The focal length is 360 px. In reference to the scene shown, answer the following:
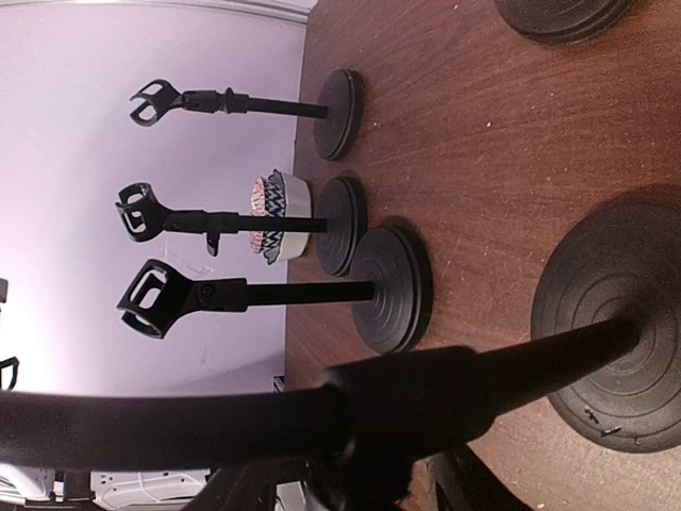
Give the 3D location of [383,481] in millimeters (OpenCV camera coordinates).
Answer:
(7, 41, 56)

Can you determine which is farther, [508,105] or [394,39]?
[394,39]

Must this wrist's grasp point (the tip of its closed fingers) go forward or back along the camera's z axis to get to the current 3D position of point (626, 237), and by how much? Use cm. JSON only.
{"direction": "forward", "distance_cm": 2.6}

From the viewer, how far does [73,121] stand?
0.473 meters

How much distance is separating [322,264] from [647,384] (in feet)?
1.131

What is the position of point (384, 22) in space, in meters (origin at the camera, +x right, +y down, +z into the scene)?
(0.041, -0.242, 0.327)

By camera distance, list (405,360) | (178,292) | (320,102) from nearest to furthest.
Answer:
(405,360)
(178,292)
(320,102)

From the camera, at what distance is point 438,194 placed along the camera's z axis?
0.846 feet

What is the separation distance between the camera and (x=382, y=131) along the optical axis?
334 mm

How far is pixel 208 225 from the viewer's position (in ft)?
1.103

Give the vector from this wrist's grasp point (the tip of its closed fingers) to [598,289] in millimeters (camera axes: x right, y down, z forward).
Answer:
(106, -39, 36)

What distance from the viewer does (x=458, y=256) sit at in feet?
0.782

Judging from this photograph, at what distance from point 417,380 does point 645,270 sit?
0.115 meters

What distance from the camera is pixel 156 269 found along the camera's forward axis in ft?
0.743

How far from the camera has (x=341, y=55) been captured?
428 millimetres

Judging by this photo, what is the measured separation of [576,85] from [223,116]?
1.858ft

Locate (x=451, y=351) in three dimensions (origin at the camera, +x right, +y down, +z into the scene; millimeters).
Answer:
(21, 20, 69)

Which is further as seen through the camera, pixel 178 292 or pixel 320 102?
pixel 320 102

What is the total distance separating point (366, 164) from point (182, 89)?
410 mm

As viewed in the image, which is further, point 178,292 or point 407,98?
point 407,98

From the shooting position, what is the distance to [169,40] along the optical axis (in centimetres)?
52.8

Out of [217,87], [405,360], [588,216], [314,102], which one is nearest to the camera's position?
[405,360]

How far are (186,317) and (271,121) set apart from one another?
38.2 centimetres

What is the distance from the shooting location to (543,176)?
6.86 inches

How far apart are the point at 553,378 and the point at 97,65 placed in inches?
28.88

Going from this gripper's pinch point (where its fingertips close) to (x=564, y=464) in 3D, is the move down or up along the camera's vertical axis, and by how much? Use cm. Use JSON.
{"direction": "down", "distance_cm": 5.9}

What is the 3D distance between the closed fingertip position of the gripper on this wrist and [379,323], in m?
0.204
